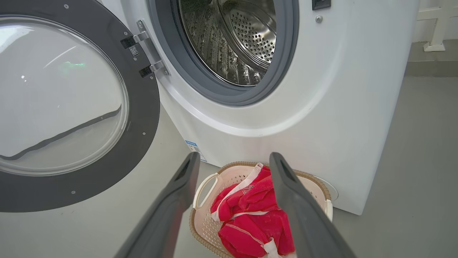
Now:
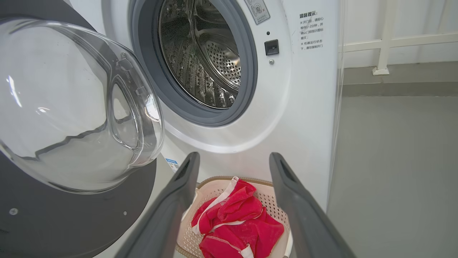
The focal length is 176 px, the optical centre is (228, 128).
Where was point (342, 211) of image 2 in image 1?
[383, 209]
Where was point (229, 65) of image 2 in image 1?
[255, 38]
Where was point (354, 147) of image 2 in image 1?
[400, 136]
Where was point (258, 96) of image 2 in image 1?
[296, 67]
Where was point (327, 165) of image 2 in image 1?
[378, 155]
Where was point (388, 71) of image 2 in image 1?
[443, 47]
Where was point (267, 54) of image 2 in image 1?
[313, 9]
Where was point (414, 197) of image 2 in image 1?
out of view
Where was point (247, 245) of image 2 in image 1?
[271, 239]
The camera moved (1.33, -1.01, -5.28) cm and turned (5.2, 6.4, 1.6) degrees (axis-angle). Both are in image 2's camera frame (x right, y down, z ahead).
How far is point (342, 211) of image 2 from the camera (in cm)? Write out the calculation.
Match in image 1: (383, 209)
Lens distortion: too large to triangulate
Estimated depth: about 48.1 cm
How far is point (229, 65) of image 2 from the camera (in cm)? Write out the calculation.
Match in image 1: (255, 38)
Lens distortion: small
Without the rotation = (255, 38) rotated by (-5.2, -6.4, -1.6) degrees = (232, 58)
Parallax in y = 58 - 65 = -7 px, too small to triangulate
Estimated depth: about 71.9 cm
